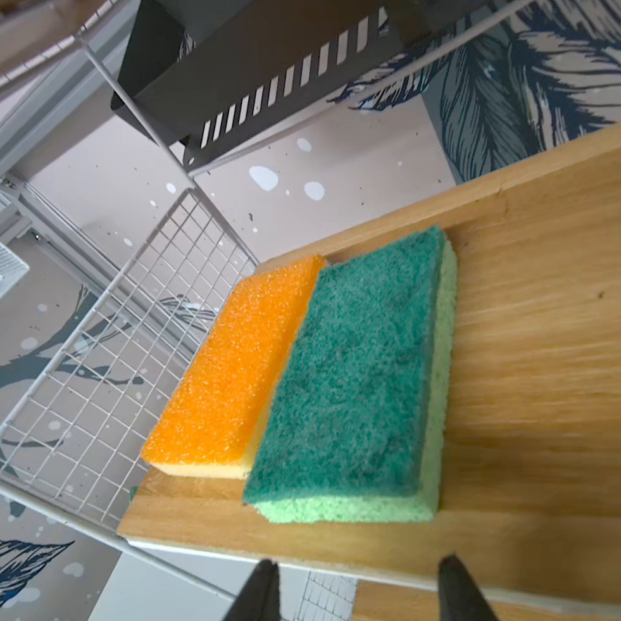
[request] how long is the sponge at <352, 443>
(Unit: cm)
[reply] 11.1 cm
